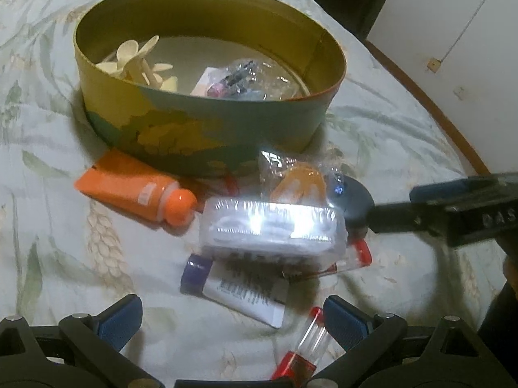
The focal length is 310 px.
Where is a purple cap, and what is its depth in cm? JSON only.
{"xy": [196, 270], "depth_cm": 20.1}
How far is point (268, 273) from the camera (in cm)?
21.9
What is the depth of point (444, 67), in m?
1.549
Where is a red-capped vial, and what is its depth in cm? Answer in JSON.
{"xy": [298, 364], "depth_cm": 18.9}
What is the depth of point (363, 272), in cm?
24.3
